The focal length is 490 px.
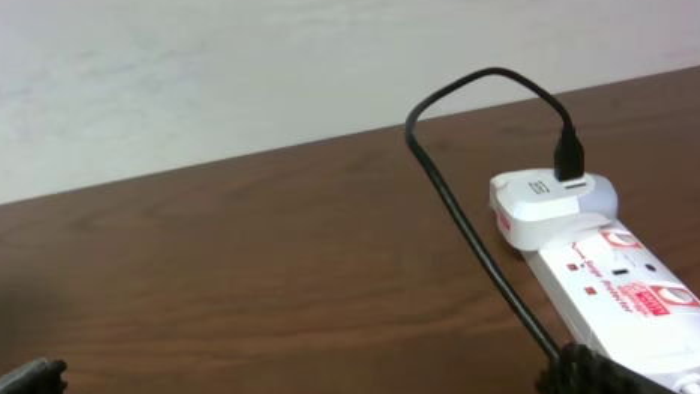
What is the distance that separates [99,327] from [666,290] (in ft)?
1.29

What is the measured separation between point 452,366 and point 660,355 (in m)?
0.10

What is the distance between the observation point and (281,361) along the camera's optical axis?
316 mm

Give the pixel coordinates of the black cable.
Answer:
[457,214]

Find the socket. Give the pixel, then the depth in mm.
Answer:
[636,300], 286 mm

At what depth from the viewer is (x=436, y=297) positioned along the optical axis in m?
0.35

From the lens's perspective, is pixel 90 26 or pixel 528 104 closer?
pixel 90 26

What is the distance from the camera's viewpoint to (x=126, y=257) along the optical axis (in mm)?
460

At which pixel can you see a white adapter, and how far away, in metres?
[549,202], 0.326 metres

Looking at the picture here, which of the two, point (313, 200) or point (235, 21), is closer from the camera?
point (313, 200)

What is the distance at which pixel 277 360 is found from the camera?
317 mm

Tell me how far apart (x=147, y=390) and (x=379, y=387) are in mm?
157

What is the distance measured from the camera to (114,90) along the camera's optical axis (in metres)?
0.56

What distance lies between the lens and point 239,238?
456mm

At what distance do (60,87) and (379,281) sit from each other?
45.8 centimetres

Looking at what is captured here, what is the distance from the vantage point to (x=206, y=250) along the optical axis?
0.45m

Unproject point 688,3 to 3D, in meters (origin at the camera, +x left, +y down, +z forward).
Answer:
(-0.365, -0.209, 0.585)

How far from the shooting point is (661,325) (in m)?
0.27

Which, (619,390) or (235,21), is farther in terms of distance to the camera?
(235,21)

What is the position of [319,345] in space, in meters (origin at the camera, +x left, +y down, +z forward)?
(0.021, 0.100, 0.324)
